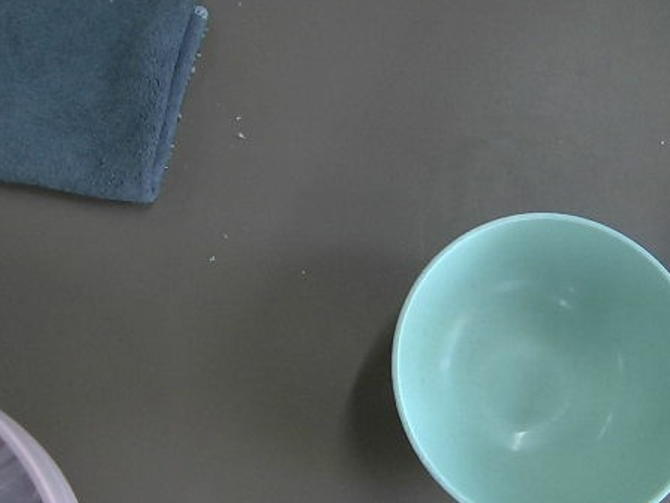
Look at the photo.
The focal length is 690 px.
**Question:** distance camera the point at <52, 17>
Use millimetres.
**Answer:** About 380 mm.

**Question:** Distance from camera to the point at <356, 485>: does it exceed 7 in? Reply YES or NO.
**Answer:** YES.

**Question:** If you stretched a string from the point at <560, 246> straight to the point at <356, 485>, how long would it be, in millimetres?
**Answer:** About 147 mm.

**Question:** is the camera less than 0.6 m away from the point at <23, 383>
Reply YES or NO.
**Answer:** YES.

